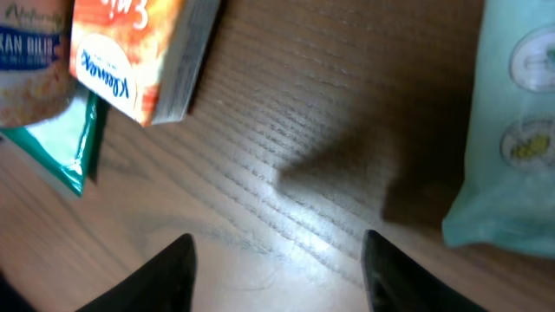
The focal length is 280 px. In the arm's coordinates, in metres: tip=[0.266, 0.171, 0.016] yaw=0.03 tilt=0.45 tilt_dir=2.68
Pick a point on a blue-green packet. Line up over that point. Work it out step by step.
Blue-green packet: at (56, 139)
Where the gripper would land: (302, 221)
Error right in the image ≈ -0.145 m
Error up in the image ≈ 0.027 m
Image right, in the arm's axes = (cos(yaw), sin(yaw)) = (cos(0.03), sin(0.03)) = (1.000, 0.030)
Image up, in the arm's axes = (-sin(yaw), cos(yaw)) = (-0.030, 1.000)
Move = error right * image right + error up * image up = -0.145 * (1.000, 0.030) + 0.027 * (-0.030, 1.000) = (-0.146, 0.023) m
Target = tip + move = (0.266, 0.171) + (-0.146, 0.023) = (0.120, 0.194) m
Distance to move = sqrt((-0.146)^2 + 0.023^2) = 0.148 m
Lined up before the move (within 0.02 m)? 0.148 >= 0.02, so no
